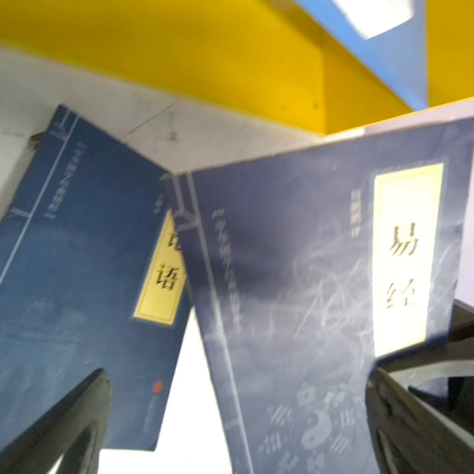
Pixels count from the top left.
Determine whether the gripper lies to the right or left of the yellow label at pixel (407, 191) in image coordinates.
(a) left
(b) right
a
In which horizontal direction in the image should the gripper be moved to line up with the navy book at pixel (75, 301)?
(a) left
(b) right
a
Which vertical direction in the image takes the gripper toward the yellow label, down or up?
(a) up
(b) down
a
Up or down in the image: which way must the yellow label move to reach the navy book?
(a) up
(b) down
b
